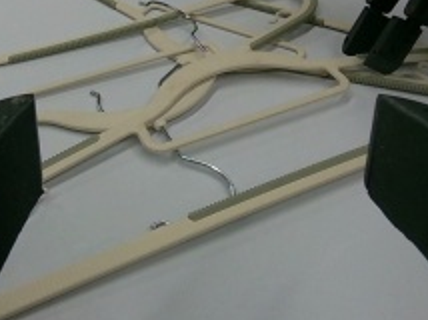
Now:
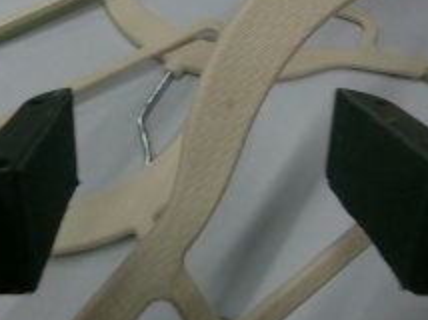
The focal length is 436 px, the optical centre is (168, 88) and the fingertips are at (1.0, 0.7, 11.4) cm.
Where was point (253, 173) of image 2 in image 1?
[210, 109]
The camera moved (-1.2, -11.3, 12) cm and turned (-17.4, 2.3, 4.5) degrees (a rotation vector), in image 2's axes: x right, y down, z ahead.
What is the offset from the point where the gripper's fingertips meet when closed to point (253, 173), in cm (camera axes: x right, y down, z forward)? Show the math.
Match in image 1: (210, 109)
Lens distortion: small
Without the rotation = (210, 109) rotated by (17.4, -2.3, -4.5) degrees = (190, -28)
Shift in y = -28 - 173 = -201 px
Pixels from centre = -28 - 88 = -116 px
Depth = (focal length × move down - pixels from centre × move ahead) / shift = (436 × (-11.3) - (-116) × 12) / (-201) = (-4926.8 - (-1392)) / (-201) = -3534.8 / (-201) = 17.6 cm
Right of the camera = (x - centre x) × depth / focal length = (253 - 168) × 17.6 / 436 = 3.4 cm
Down from the camera = (y - centre y) × depth / focal length = (173 - 88) × 17.6 / 436 = 3.4 cm
Offset = (right, down, depth) - fingertips = (3.4, 3.4, 17.6) - (1.0, 0.7, 11.4) = (2.4, 2.7, 6.2) cm
Would closing now pinch that exact spot? no
